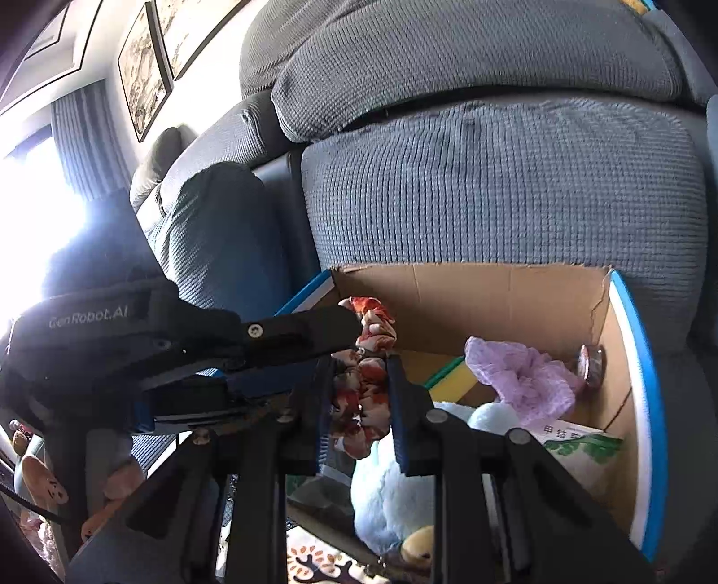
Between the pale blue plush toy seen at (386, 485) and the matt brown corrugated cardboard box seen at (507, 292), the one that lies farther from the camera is the matt brown corrugated cardboard box.
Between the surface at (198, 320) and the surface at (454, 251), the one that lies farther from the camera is the surface at (454, 251).
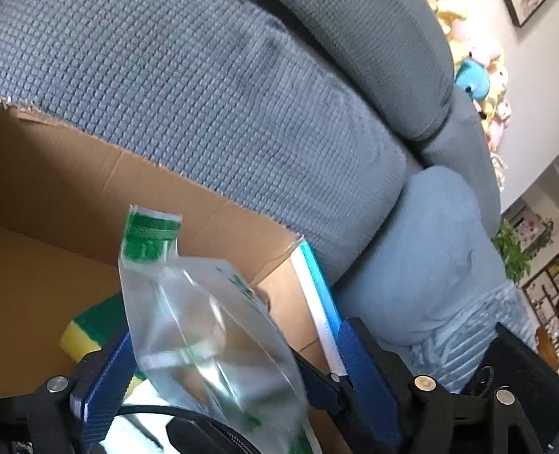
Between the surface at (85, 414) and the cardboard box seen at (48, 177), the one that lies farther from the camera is the cardboard box seen at (48, 177).
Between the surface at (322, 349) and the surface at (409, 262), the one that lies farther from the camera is the surface at (409, 262).
